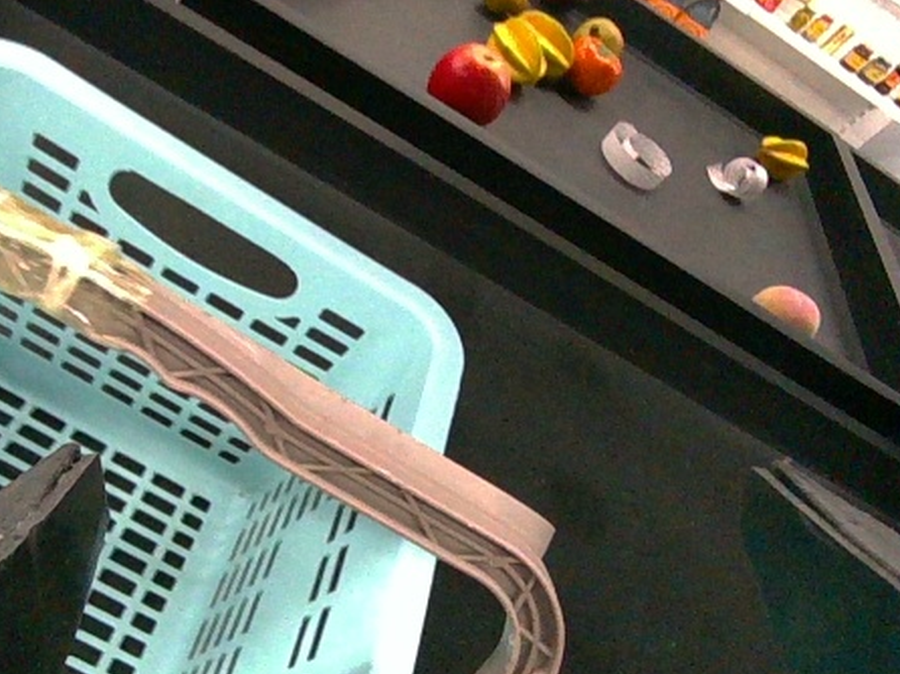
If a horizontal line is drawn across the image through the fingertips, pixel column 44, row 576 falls below it.
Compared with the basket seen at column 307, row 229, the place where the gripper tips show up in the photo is lower.
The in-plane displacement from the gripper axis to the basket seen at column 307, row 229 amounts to 0.029 m to the left and 0.093 m down.
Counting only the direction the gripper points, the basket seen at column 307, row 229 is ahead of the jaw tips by 0.300 m.
